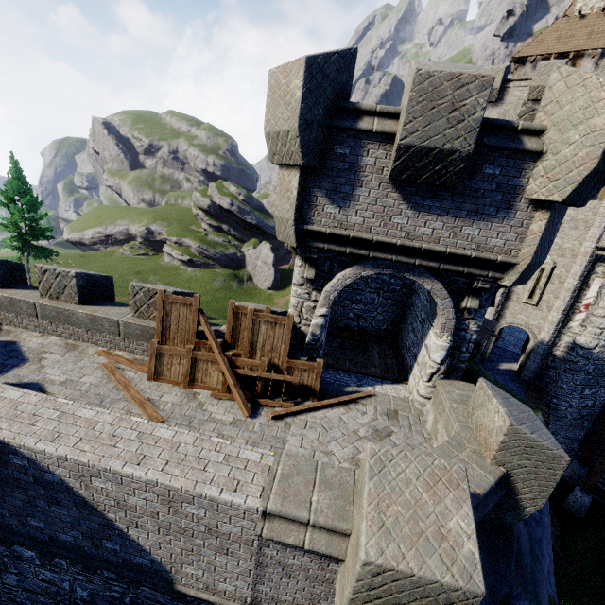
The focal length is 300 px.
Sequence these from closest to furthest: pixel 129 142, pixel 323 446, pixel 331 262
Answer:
pixel 323 446 → pixel 331 262 → pixel 129 142

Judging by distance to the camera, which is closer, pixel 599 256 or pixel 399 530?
pixel 399 530

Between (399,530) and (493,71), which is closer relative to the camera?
(399,530)

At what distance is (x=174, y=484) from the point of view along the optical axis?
4418mm

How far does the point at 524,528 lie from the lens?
7.40 meters

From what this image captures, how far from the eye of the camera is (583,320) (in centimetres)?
1641

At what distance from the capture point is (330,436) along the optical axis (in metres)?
6.98

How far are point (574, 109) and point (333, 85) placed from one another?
430 cm

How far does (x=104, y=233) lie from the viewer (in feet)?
204

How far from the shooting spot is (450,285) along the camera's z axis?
290 inches

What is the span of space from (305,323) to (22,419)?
5965 mm

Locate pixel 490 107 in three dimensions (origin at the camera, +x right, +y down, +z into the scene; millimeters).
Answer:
(12397, -12896, 19984)

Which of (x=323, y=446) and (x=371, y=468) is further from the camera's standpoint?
(x=323, y=446)

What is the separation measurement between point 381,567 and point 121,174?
313 ft

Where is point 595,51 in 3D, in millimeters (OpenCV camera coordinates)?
(22457, -19264, 23219)

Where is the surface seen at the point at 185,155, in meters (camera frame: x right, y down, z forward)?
(-30.18, -37.99, 78.19)

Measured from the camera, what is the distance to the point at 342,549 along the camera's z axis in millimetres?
4203

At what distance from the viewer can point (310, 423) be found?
7250 mm

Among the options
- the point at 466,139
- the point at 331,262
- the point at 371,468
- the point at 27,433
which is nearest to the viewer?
the point at 371,468

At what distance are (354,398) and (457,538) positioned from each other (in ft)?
15.4

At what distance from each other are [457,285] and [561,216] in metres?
2.41

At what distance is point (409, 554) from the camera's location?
3.43 m

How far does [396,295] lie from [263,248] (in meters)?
49.5
